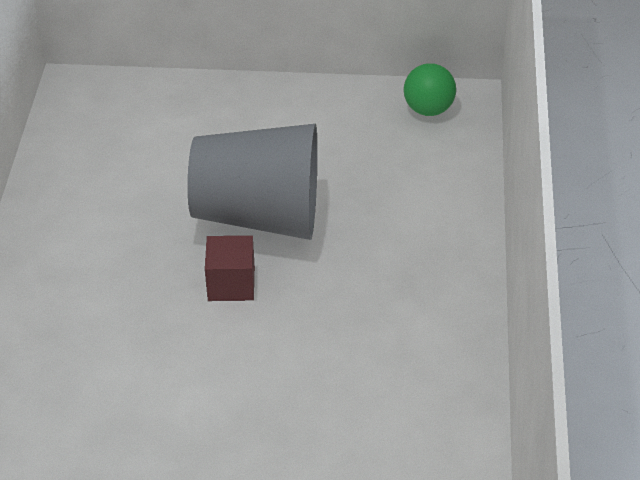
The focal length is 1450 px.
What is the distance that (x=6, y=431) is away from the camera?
0.962 meters

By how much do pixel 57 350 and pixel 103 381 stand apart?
45 mm

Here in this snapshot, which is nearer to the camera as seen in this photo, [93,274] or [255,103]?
[93,274]

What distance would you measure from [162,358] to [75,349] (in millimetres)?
62

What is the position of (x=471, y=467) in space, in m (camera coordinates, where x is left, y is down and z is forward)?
(-0.098, 0.147, 0.937)

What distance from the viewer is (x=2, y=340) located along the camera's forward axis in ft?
3.343

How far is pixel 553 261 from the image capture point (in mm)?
766

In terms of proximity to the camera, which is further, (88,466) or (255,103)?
(255,103)

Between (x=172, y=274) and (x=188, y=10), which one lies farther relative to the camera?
(x=188, y=10)

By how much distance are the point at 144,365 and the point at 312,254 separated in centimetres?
15.7

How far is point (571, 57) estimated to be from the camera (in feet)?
4.078

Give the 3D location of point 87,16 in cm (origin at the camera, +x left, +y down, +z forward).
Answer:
(19.3, -18.6, 120.2)

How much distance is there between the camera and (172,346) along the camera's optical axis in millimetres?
1013

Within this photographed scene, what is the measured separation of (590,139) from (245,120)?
0.920ft

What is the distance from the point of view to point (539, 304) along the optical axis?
31.25 inches

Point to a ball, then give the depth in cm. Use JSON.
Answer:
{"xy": [429, 89], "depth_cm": 115.5}

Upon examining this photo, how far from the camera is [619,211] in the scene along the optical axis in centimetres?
110.8

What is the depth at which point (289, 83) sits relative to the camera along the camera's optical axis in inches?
47.94
